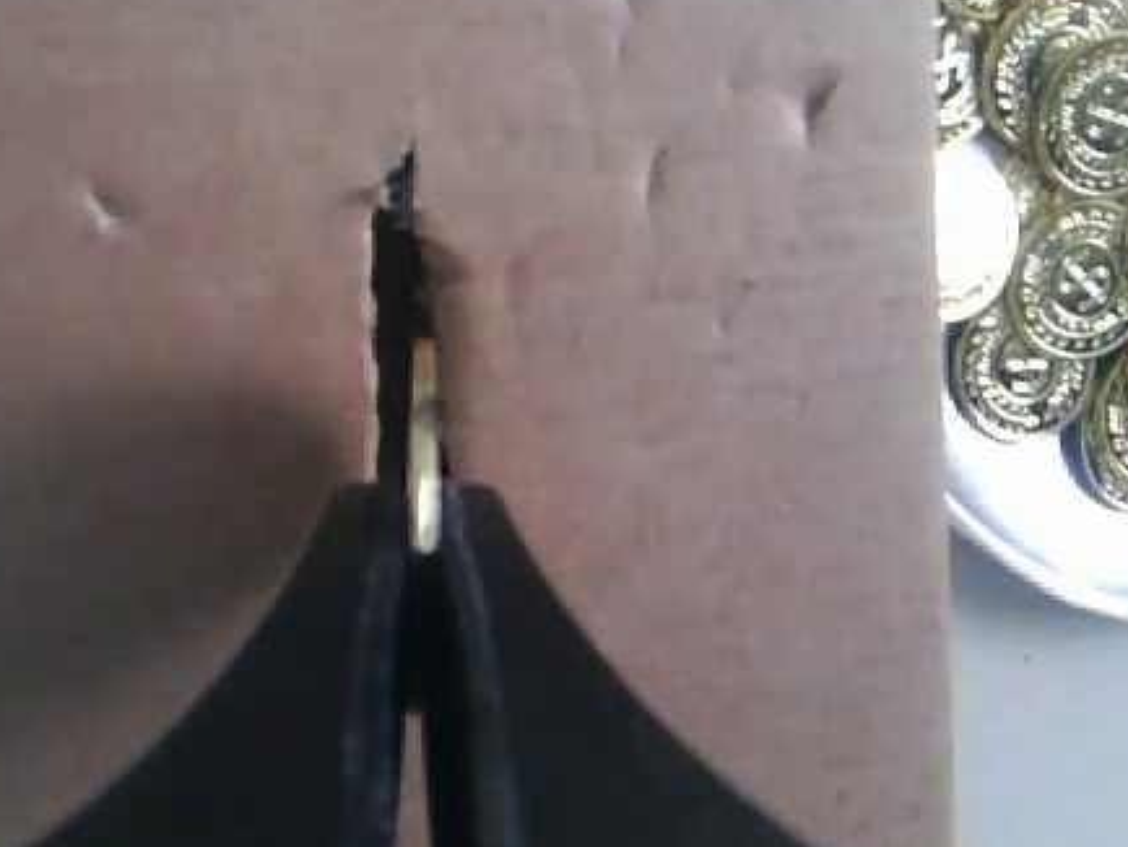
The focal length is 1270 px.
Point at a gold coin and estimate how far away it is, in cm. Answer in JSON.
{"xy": [1111, 107], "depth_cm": 27.2}
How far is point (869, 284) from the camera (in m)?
0.151
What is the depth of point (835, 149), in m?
0.149
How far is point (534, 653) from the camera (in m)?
0.086
